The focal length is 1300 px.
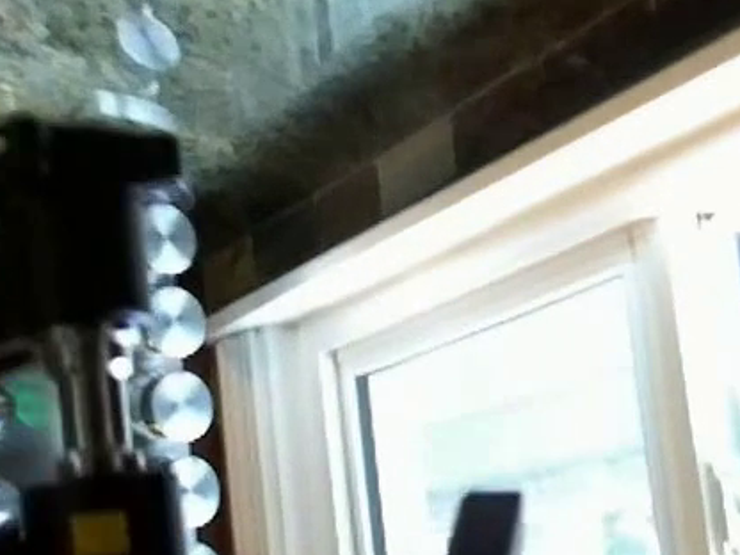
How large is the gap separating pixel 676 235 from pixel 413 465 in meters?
0.390

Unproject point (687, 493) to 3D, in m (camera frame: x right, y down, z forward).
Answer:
(0.200, 0.136, 0.802)

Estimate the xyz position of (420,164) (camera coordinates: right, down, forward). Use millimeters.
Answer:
(39, -82, 969)

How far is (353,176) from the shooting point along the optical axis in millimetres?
1049

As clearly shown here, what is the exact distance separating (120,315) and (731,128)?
0.556m

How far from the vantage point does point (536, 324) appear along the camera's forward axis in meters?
0.968

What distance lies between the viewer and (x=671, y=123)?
0.750 m

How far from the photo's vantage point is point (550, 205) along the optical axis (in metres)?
0.875

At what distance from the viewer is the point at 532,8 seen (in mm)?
788

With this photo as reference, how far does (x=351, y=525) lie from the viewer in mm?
1158

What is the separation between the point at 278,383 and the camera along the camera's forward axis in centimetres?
119.4

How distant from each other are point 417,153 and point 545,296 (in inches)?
5.56

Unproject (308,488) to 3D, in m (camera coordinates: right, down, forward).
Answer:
(-0.052, 0.187, 1.172)

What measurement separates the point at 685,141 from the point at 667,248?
8.3 cm

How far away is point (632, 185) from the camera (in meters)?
0.812

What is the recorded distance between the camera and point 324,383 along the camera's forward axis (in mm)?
1188

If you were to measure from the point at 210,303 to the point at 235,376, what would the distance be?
0.262 ft

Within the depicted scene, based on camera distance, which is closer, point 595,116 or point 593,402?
point 595,116

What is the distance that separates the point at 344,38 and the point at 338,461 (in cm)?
47.2
